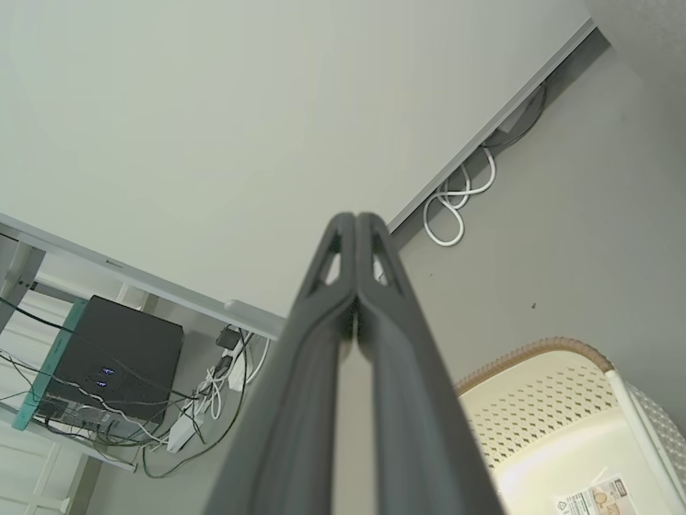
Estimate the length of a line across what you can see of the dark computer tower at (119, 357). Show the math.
Physical size ≈ 55.0 cm
Edge pixels: (94, 430), (136, 310)
Size in pixels = √((136 - 94)² + (430 - 310)²) = 127 px
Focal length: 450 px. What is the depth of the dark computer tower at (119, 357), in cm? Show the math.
Distance = focal length · physical size / size in pixels = 450 · 55.0 / 127 = 194.9 cm
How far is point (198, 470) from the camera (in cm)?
135.8
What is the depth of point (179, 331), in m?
2.350
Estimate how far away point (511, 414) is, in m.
0.502
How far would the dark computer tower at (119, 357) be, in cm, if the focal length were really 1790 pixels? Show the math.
Distance = focal length · physical size / size in pixels = 1790 · 55.0 / 127 = 775.2 cm
